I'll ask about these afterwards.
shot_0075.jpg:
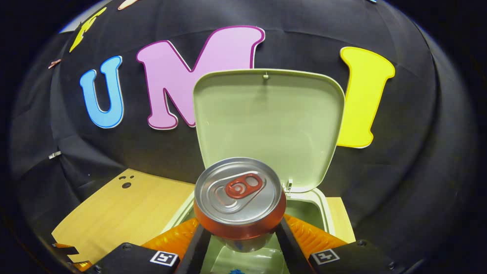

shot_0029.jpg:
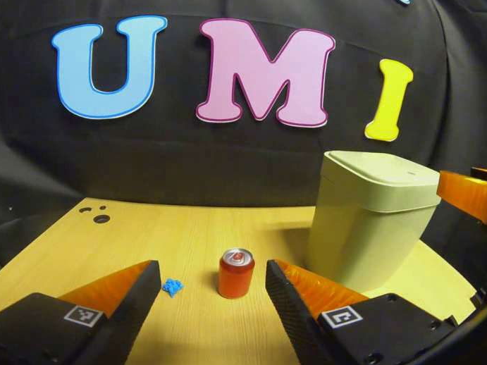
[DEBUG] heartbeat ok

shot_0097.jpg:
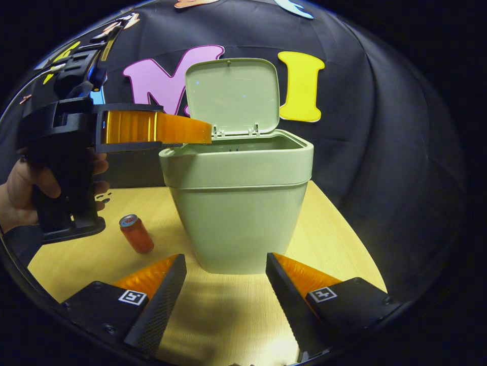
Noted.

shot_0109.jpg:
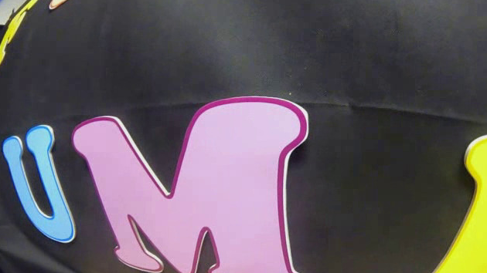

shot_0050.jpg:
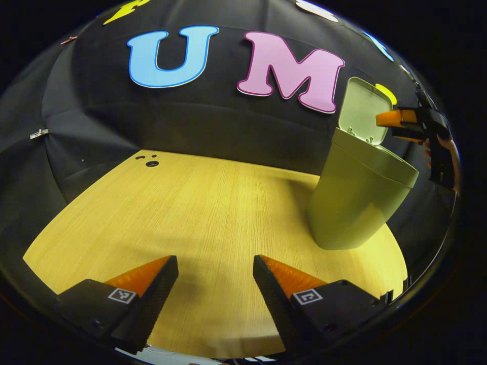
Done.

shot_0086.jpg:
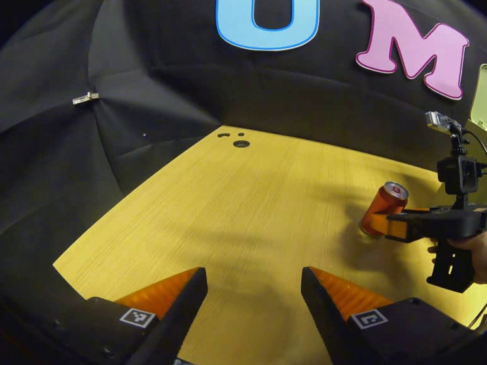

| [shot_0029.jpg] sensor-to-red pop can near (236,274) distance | 0.345 metres |
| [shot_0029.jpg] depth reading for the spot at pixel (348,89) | 0.542 metres |
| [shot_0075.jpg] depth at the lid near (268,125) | 0.206 metres |
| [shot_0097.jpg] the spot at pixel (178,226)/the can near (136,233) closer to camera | the can near (136,233) |
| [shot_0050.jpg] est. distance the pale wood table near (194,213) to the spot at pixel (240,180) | 0.237 metres |
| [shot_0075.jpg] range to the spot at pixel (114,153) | 0.628 metres |
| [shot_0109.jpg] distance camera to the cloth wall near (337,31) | 0.207 metres |
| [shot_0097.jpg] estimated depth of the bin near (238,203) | 0.114 metres |
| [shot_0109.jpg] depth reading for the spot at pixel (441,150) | 0.187 metres |
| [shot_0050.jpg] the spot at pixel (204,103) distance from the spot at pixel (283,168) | 0.428 metres |
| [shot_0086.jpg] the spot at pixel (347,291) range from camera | 0.099 metres |
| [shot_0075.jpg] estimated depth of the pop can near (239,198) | 0.088 metres |
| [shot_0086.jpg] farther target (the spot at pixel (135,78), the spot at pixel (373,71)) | the spot at pixel (135,78) |
